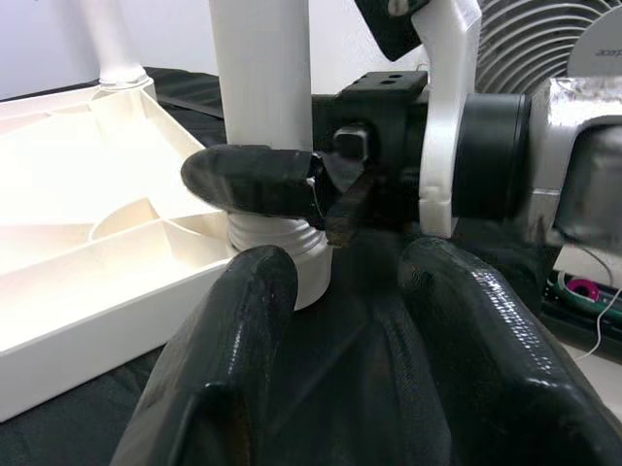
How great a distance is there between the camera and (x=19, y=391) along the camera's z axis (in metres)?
0.154

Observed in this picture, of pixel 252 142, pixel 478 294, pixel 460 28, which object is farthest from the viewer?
pixel 252 142

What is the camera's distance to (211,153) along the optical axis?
151 millimetres

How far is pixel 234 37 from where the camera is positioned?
0.140 metres

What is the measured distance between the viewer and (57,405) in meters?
0.163

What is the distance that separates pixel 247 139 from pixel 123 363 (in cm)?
11.4

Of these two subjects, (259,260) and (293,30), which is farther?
(293,30)

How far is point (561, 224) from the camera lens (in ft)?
0.407

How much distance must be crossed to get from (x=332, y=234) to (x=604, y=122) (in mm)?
83

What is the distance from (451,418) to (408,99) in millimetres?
102

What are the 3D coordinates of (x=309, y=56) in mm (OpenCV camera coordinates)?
(-2, -68, 152)

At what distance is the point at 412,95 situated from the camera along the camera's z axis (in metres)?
0.136

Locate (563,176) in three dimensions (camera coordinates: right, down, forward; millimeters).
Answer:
(74, -17, 117)

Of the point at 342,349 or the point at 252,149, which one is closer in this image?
the point at 252,149

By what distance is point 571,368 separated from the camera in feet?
0.186

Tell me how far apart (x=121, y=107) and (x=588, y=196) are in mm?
368

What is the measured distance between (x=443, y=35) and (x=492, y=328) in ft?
0.299

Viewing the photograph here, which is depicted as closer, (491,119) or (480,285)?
(480,285)

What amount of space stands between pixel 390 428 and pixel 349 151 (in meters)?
0.116

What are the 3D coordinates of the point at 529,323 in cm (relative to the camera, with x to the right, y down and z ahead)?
(3.4, 1.4, 6.2)

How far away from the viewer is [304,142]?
16.4 cm

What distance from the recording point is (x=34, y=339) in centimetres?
14.7

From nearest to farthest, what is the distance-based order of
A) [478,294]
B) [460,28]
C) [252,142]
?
[478,294] < [460,28] < [252,142]
